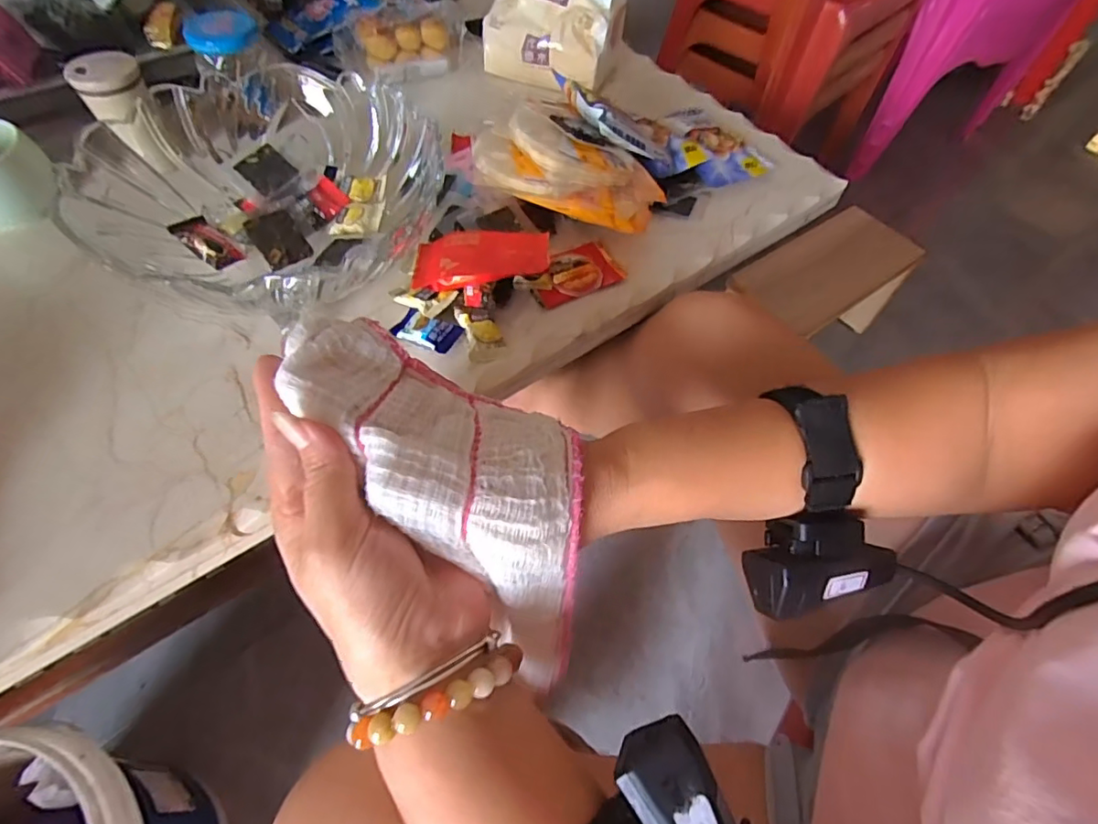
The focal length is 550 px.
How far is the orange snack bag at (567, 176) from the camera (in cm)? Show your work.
Edges: (485, 128), (659, 202)
Physical size ≈ 15.4 cm
Apparent size = sqrt((659 - 485)^2 + (202 - 128)^2) = 189 px
Depth = focal length * physical size / apparent size = 550 * 15.4 / 189 = 44.8 cm
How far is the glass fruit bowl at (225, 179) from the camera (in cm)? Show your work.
Edges: (57, 189), (442, 189)
Physical size ≈ 29.2 cm
Apparent size = 442 - 57 = 385 px
Depth = focal length * physical size / apparent size = 550 * 29.2 / 385 = 41.7 cm
